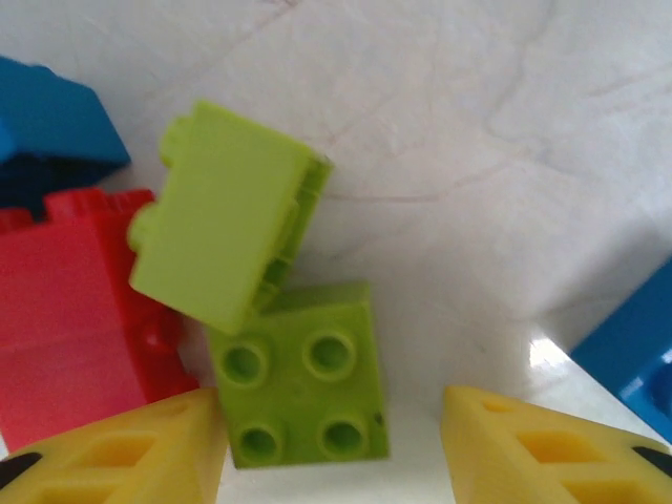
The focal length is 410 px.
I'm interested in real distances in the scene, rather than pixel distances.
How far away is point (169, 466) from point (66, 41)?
93mm

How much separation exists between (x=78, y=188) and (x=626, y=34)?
11.7 centimetres

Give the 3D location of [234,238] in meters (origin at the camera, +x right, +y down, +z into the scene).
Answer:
(-0.014, -0.002, 0.062)

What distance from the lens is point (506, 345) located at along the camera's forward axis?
0.297ft

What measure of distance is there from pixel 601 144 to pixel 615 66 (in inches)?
0.59

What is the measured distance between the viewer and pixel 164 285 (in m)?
0.064

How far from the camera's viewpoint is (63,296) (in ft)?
0.219

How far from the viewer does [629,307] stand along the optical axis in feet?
0.275

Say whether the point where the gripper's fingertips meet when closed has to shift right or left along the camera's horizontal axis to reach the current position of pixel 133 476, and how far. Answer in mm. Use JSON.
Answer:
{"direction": "left", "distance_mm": 28}

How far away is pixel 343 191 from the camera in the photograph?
9.0cm

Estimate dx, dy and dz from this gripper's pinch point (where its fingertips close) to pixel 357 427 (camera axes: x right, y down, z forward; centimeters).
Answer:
(0.4, -0.4, -1.8)

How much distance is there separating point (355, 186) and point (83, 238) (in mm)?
52

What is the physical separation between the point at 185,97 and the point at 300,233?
0.040 meters

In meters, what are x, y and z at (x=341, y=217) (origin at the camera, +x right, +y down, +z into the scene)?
(0.003, -0.008, 0.091)

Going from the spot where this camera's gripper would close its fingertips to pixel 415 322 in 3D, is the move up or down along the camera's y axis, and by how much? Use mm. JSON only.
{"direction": "up", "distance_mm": 20}

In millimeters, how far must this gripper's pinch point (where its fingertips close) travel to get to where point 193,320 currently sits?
38

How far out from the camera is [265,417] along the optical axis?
78 mm

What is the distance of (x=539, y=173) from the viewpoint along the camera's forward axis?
8.5 cm

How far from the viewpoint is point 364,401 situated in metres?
0.076

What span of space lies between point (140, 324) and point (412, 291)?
5.7 cm

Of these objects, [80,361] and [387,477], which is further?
[387,477]

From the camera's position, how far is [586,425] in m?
0.070

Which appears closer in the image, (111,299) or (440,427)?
(111,299)

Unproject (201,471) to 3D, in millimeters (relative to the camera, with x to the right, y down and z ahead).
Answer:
(-24, 41, 76)
